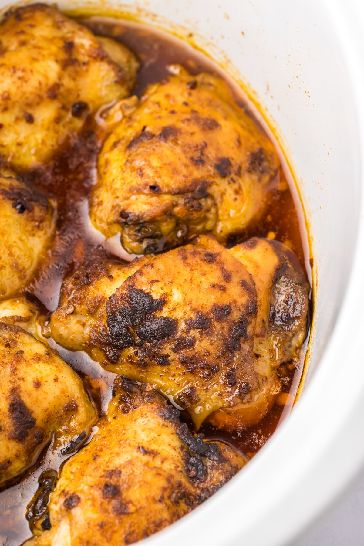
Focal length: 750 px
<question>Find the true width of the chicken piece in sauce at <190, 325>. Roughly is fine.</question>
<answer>About 9 cm</answer>
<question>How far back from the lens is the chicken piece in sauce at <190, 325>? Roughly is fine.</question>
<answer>About 35 cm</answer>
